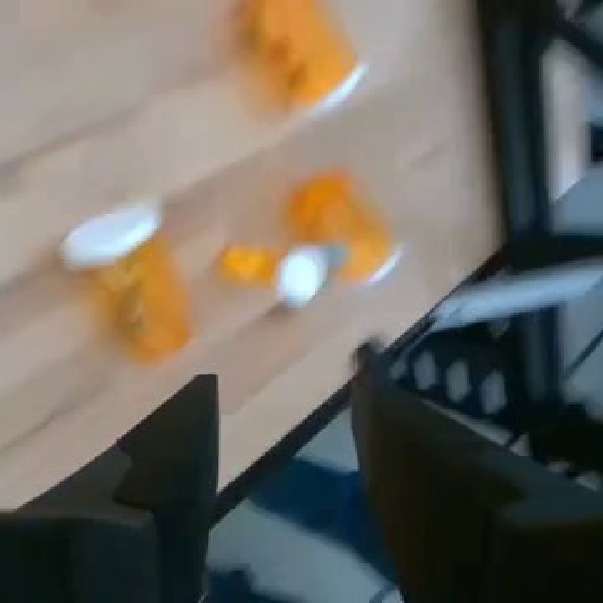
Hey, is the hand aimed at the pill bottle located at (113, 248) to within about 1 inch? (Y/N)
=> N
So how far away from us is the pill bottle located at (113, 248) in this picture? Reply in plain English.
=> Roughly 9.3 inches.
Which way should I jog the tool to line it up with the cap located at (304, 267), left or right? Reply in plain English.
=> My answer: right.
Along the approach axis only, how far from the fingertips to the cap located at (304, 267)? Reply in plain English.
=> It's 6.6 inches.
